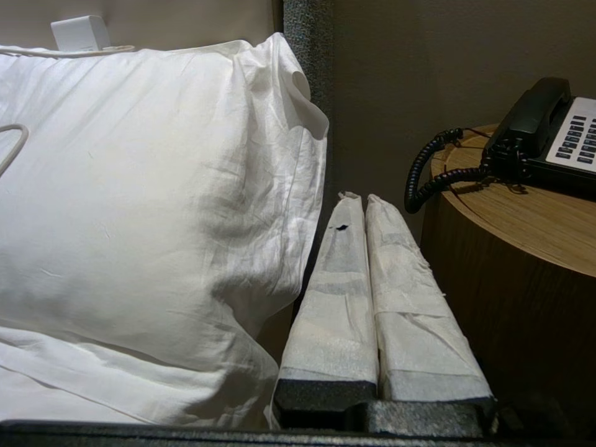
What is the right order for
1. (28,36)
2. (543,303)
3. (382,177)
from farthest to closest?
(382,177), (28,36), (543,303)

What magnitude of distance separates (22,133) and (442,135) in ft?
1.54

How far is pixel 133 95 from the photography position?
405 millimetres

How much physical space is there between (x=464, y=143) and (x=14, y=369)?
1.756ft

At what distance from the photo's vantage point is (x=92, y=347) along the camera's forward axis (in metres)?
0.29

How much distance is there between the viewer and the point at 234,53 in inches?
19.59

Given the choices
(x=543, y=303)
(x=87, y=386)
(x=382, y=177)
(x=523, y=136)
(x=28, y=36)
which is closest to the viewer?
(x=87, y=386)

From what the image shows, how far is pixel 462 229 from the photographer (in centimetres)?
39.8

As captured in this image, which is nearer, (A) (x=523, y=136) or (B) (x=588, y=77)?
(A) (x=523, y=136)

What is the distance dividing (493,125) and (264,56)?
1.176 feet

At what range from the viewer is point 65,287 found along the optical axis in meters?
0.29

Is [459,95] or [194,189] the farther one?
[459,95]

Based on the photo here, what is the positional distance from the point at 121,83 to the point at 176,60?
75 millimetres

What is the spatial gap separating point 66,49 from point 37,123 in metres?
0.19

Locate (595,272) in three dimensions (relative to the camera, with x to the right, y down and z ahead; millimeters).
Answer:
(247, 40, 314)

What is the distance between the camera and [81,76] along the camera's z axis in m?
0.44

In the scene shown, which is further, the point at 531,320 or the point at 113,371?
the point at 531,320

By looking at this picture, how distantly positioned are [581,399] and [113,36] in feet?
2.25

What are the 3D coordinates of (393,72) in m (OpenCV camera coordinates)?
(0.167, -0.260, 0.687)

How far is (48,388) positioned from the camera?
27.0cm

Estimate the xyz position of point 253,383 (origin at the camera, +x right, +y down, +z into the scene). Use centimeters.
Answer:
(-3.4, 12.8, 32.2)

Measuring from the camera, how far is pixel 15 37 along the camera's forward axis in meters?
0.56

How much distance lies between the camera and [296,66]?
0.43 m
